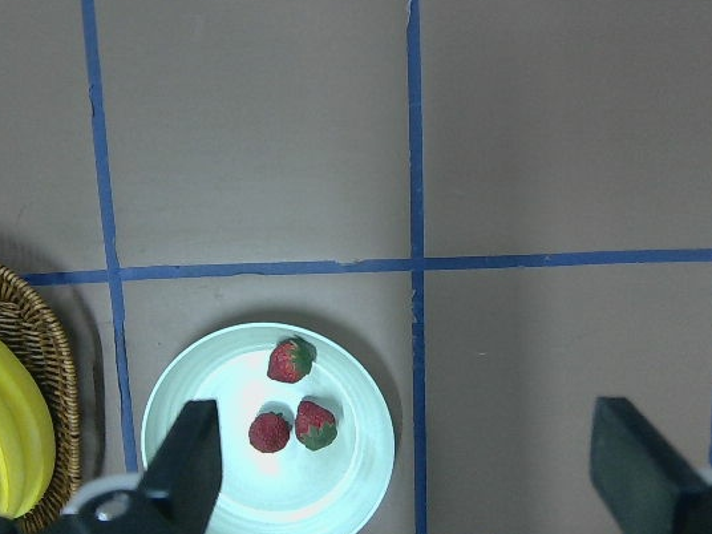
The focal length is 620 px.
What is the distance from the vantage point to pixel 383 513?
51.8cm

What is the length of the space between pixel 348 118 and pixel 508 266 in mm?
166

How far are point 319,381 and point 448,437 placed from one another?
0.378ft

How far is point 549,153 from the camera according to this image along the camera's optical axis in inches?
18.27

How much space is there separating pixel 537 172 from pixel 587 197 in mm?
43

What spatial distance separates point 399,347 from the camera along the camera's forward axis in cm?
49.3

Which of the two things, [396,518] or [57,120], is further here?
[396,518]

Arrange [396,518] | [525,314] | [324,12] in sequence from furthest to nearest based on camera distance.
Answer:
1. [396,518]
2. [525,314]
3. [324,12]

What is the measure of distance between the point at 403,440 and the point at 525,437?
0.099 meters

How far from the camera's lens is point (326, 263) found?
483 mm

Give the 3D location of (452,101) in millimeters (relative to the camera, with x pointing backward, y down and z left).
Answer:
(-459, -122, -71)

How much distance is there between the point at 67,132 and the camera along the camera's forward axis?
18.56 inches

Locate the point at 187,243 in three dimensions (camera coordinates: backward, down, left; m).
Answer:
(-0.483, -0.018, 0.130)

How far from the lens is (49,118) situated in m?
0.470

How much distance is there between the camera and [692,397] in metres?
0.494

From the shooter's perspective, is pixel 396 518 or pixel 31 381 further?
pixel 396 518

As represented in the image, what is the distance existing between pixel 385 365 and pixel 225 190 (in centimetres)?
18.6

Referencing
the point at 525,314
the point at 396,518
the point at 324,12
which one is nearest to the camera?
the point at 324,12

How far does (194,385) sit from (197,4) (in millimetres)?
288

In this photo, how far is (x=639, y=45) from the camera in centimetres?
44.8

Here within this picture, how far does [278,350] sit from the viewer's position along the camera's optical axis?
18.50 inches

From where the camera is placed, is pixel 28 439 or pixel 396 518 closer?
pixel 28 439

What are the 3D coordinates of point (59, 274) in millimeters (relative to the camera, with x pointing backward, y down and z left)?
(-490, 6, 233)
